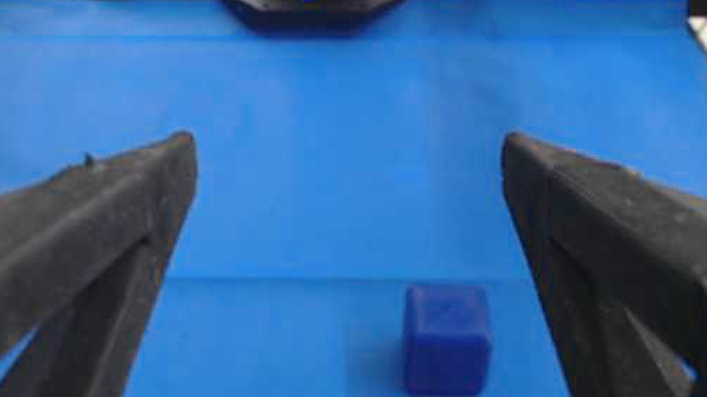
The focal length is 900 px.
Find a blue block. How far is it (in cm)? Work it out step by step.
Pixel: (447, 340)
Edges: (446, 285), (446, 396)
Span in the image = 396 − 285 = 111 px
Physical span ≈ 5.3 cm
Distance = focal length × physical span / span in the image = 900 × 5.3 / 111 = 43.0 cm
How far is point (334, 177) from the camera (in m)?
0.571
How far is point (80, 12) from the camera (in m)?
0.726
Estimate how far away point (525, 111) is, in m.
0.636
